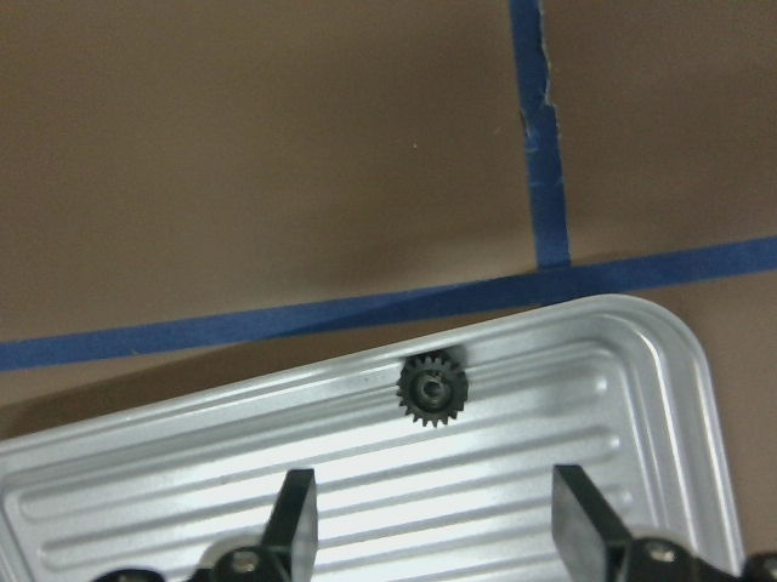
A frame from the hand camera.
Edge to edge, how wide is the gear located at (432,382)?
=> 2.1 centimeters
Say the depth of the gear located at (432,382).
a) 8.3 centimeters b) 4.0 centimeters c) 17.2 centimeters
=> c)
